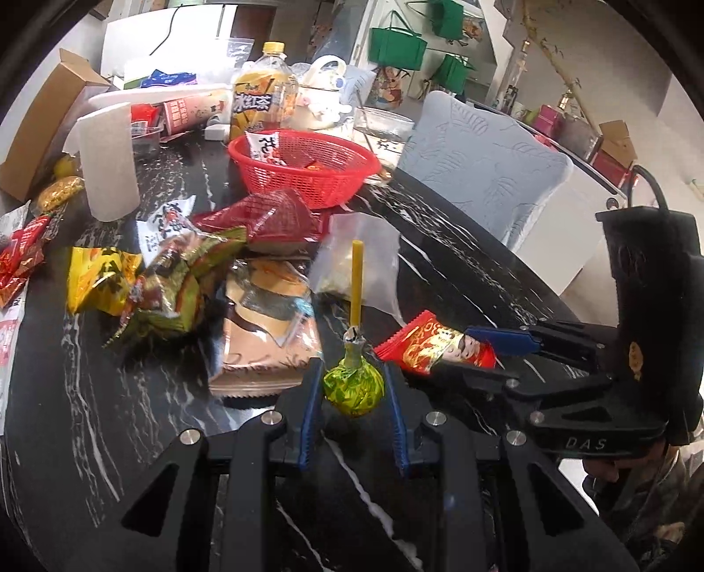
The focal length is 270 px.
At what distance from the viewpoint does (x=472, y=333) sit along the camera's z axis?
0.177 metres

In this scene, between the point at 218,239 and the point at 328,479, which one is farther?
the point at 218,239

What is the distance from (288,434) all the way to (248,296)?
103mm

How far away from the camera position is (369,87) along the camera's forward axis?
0.556 metres

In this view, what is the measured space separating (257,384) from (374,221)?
0.495ft

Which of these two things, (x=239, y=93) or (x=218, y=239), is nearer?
(x=218, y=239)

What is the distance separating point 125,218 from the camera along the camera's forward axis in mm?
214

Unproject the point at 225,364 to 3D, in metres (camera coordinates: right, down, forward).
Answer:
(-0.062, 0.033, 0.121)

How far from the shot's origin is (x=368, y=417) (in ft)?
0.476

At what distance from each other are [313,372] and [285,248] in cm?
10.5

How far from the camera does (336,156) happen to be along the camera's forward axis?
0.341 metres

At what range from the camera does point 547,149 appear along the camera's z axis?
1.471 ft

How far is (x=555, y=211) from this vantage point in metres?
1.152

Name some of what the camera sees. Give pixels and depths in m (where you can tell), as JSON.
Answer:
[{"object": "iced tea bottle", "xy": [264, 102], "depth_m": 0.301}, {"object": "dark marble table", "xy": [132, 418], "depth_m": 0.104}, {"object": "green-wrapped lollipop", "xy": [354, 387], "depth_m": 0.104}, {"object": "white paper roll", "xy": [110, 162]}, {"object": "red basket", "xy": [304, 169]}, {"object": "pale cushioned chair", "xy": [483, 166], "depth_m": 0.554}]

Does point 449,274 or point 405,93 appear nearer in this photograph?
point 449,274

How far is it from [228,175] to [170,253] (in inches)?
9.73

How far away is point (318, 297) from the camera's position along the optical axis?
0.655 feet

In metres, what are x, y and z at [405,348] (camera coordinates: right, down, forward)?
(0.035, 0.032, 0.167)
